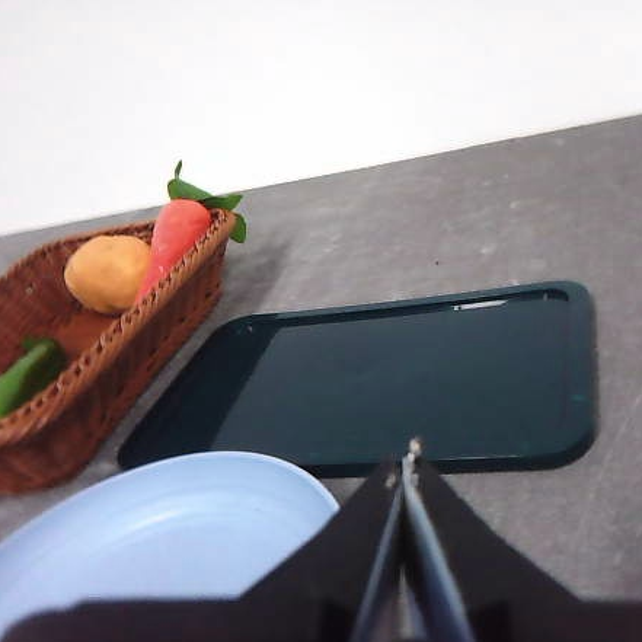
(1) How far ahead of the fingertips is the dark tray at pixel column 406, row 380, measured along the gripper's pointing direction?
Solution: approx. 24.2 centimeters
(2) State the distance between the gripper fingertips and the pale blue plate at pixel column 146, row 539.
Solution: approx. 24.4 centimeters
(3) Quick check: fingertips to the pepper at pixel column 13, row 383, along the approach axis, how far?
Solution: approx. 26.4 centimeters
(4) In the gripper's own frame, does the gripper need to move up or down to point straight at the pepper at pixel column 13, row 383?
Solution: down
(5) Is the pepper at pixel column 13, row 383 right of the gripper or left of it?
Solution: left
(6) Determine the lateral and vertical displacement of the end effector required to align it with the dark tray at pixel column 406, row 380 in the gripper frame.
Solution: right by 0.2 centimeters; down by 8.4 centimeters
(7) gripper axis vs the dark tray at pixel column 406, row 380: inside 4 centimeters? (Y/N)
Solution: N
